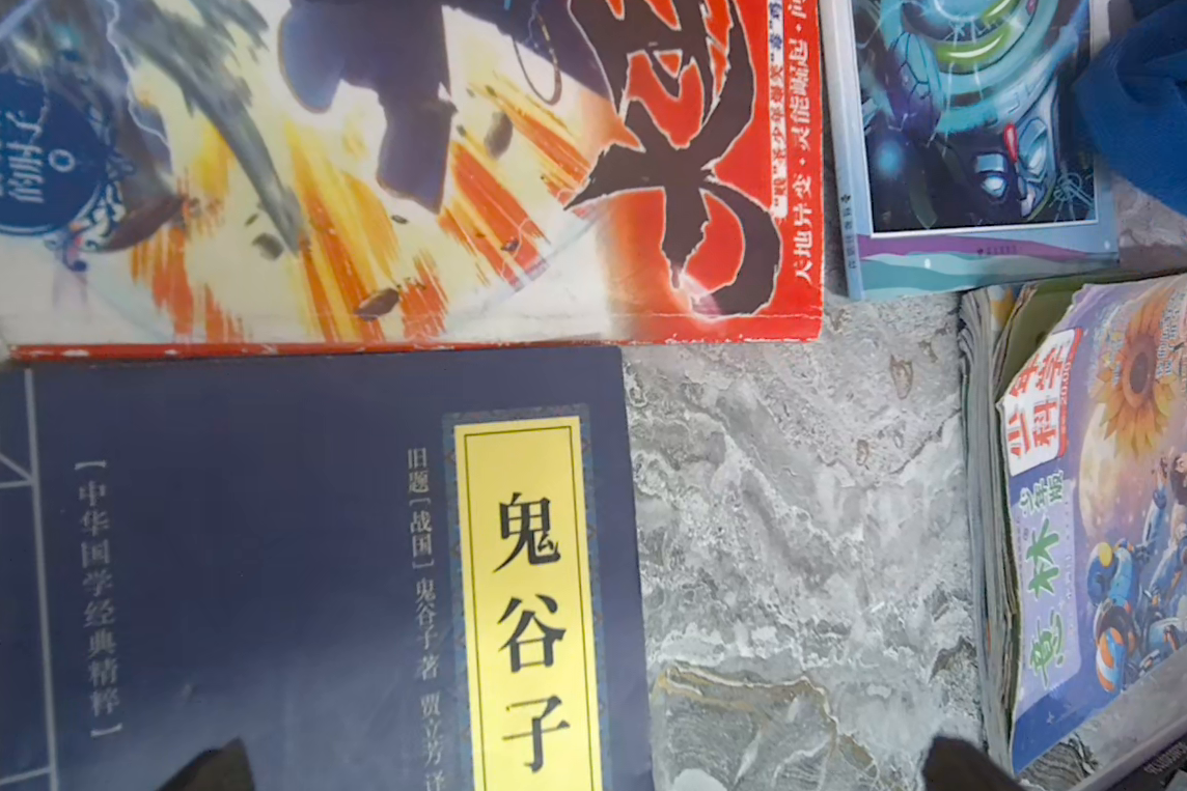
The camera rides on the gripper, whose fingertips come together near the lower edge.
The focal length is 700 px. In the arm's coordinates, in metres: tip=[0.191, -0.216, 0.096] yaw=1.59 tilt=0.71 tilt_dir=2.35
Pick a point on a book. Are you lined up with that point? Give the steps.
Book: pixel (315, 559)
Spot straight below the gripper: (418, 622)
Gap right in the picture ≈ -0.021 m
Gap up in the picture ≈ 0.015 m
Picture right, in the arm's axes = (cos(yaw), sin(yaw)) = (cos(1.59), sin(1.59)) = (-0.019, 1.000)
Picture up, in the arm's axes = (-sin(yaw), cos(yaw)) = (-1.000, -0.019)
Move = gap right * picture right + gap up * picture up = -0.021 * (-0.019, 1.000) + 0.015 * (-1.000, -0.019) = (-0.015, -0.021) m
Goal = tip + move = (0.191, -0.216) + (-0.015, -0.021) = (0.176, -0.237) m
Length of the move = sqrt((-0.015)^2 + (-0.021)^2) = 0.026 m
Lined up (within 0.02 m)? 0.026 >= 0.02, so no
